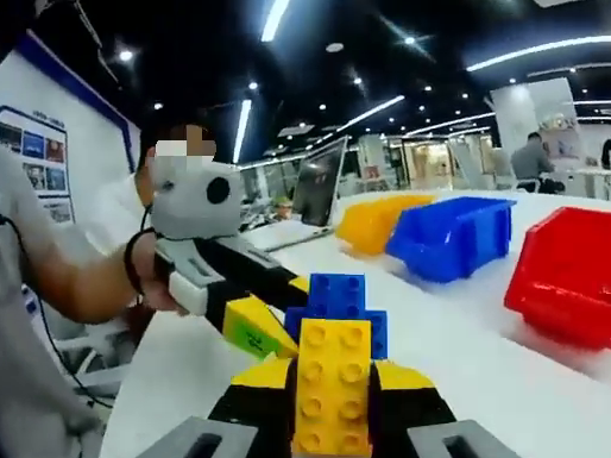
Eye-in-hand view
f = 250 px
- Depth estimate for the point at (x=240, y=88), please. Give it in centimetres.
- about 345.6 centimetres
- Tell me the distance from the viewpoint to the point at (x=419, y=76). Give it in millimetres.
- about 3316 millimetres
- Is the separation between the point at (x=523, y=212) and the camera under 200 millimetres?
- nope
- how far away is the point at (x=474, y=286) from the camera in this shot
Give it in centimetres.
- about 23.3 centimetres
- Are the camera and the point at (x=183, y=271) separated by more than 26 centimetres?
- nope
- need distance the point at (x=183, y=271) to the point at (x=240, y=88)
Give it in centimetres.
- about 411.9 centimetres
